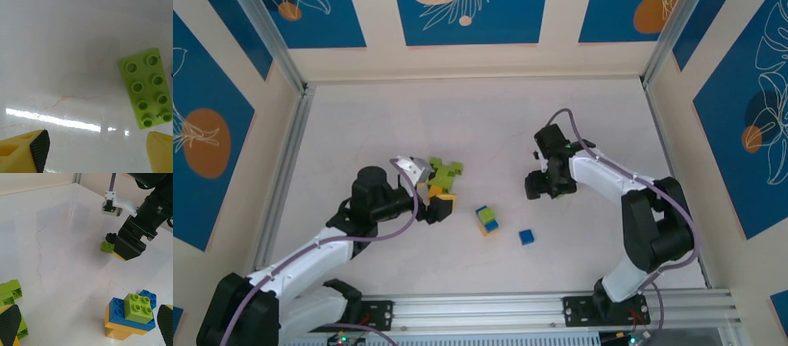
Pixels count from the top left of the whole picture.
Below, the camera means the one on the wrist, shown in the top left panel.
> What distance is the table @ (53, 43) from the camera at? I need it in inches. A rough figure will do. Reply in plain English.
The table @ (53, 43) sits 5 in from the camera.
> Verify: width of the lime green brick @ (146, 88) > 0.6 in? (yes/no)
Yes
